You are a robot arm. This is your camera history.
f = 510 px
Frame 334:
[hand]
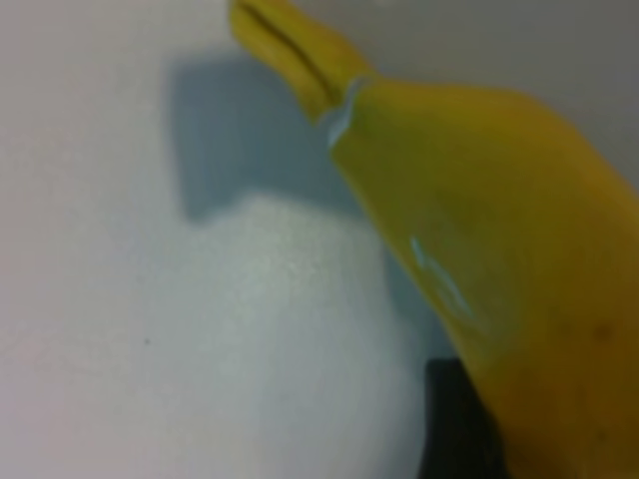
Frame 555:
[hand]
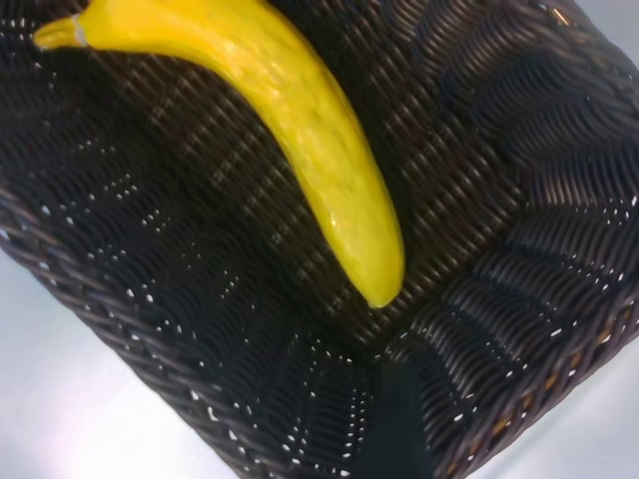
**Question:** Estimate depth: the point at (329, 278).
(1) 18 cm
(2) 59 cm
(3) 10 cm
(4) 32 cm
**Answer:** 4

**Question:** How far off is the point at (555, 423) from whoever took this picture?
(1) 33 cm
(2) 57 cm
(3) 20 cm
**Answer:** 1

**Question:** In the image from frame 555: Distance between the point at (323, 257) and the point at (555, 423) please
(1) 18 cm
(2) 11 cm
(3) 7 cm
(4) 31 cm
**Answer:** 1

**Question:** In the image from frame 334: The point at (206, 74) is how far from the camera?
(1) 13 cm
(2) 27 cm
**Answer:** 1

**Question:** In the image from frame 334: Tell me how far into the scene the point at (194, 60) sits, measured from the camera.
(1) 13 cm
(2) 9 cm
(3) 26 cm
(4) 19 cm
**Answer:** 1

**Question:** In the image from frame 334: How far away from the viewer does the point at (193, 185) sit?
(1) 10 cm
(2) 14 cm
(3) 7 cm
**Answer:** 2

